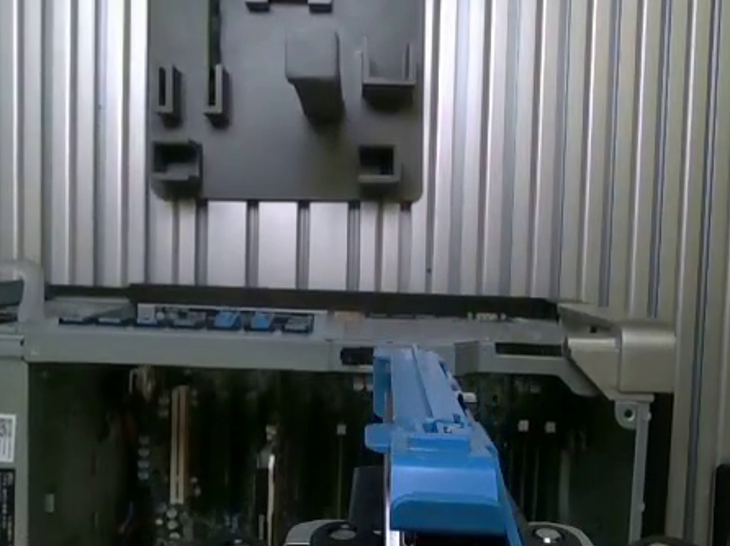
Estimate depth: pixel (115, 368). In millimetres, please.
~450 mm.
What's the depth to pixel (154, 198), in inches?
~19.6 in.
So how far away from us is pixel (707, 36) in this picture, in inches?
~20.2 in.
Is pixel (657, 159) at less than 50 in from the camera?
Yes.
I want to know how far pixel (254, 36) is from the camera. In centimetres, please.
~49.2 cm.
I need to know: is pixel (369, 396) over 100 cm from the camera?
No.
